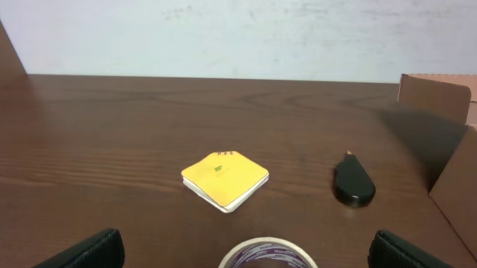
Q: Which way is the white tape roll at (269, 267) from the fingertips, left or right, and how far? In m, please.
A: right: 0.024
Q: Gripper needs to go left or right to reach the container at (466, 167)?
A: right
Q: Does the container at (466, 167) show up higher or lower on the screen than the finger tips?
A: higher
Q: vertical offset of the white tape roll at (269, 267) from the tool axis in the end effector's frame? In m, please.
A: down: 0.140
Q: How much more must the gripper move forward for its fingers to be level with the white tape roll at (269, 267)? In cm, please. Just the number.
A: 10.9
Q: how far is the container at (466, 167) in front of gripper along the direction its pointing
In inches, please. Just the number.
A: 6.6
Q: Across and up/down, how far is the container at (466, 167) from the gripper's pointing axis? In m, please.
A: right: 0.229; down: 0.065
